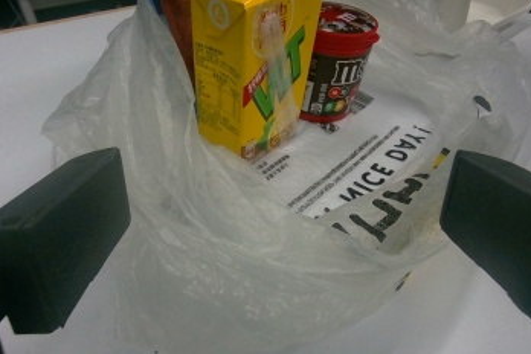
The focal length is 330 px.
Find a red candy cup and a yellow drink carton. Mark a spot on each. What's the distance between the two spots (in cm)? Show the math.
Red candy cup: pixel (339, 60), depth: about 23.3 cm
Yellow drink carton: pixel (255, 64), depth: about 17.6 cm
Gap in the image plane: about 6.2 cm
Depth gap = 23.3 - 17.6 = 5.7 cm
Distance = sqrt(gap in the image plane^2 + depth gap^2) = sqrt(6.2^2 + 5.7^2) = 8.4 cm
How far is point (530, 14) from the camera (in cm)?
54.0
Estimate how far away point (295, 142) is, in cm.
25.1
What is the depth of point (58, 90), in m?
0.276
